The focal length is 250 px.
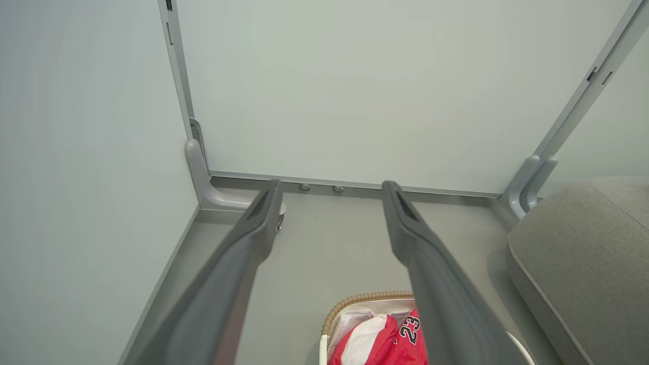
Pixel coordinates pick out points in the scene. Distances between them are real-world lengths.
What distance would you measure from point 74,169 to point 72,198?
32 mm

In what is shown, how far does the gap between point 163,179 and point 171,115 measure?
4.53 inches

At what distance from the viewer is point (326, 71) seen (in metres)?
0.552

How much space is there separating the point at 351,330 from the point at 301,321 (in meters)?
0.168

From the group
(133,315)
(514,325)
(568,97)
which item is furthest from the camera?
(568,97)

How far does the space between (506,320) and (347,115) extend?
60.9 centimetres

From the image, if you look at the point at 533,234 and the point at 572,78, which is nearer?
the point at 533,234

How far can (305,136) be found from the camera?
0.648m

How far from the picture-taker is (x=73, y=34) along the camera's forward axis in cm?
23.0

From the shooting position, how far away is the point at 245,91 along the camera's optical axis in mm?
570

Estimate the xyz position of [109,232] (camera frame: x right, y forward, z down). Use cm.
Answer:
(-28.3, 30.9, 7.9)

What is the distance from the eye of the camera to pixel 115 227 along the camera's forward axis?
318 mm

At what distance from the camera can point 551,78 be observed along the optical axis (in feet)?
1.922

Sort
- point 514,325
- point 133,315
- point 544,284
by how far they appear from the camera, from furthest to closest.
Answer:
1. point 514,325
2. point 544,284
3. point 133,315

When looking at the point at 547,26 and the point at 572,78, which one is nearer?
the point at 547,26

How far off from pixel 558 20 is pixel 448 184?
47.1cm

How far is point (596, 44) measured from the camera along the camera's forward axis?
540 millimetres

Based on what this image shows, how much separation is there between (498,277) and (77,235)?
85.3 cm

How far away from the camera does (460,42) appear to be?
20.85 inches

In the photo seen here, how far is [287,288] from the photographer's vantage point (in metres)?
0.545

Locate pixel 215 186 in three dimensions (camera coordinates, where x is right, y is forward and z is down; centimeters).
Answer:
(-34.1, 75.6, 4.2)

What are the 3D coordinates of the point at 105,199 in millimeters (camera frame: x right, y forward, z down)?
(-278, 297, 34)

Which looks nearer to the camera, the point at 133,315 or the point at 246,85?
the point at 133,315
